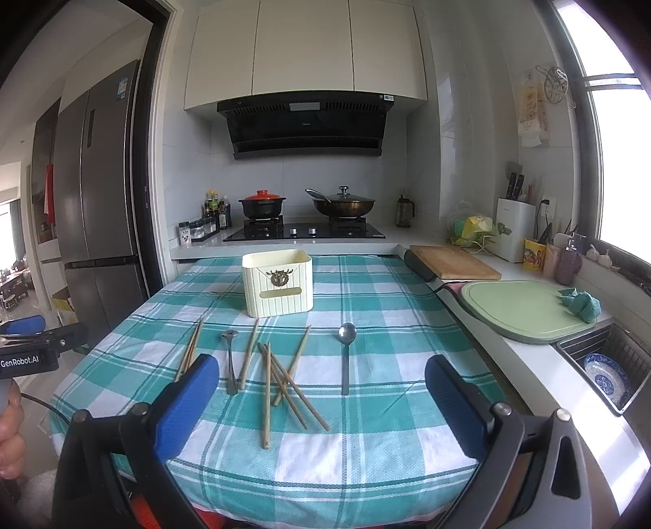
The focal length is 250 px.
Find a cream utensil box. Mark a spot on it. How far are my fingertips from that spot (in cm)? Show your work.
Where the fingertips would meet: at (323, 350), depth: about 12.9 cm
Cream utensil box: at (276, 278), depth: about 55.2 cm
Ahead = object depth - fingertip depth = 55.2 - 12.9 = 42.3 cm
Right of the fingertips: about -10.0 cm
Down from the fingertips: about -4.4 cm
Straight-line distance = sqrt(ahead^2 + right^2 + down^2) = sqrt(42.3^2 + (-10.0)^2 + (-4.4)^2) = 43.7 cm
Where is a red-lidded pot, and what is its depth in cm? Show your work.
Pixel: (263, 204)
Edge pixels: (242, 206), (282, 202)
Size in the image = sqrt((282 - 242)^2 + (206 - 202)^2) = 40 px
Physical size: about 20.7 cm
Distance = focal length * physical size / size in the image = 250 * 20.7 / 40 = 129.4 cm
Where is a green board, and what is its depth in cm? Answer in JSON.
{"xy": [525, 311], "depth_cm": 40.6}
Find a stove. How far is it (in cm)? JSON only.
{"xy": [269, 228], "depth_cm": 125.1}
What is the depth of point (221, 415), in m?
0.304
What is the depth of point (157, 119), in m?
0.744
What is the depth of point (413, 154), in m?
1.270
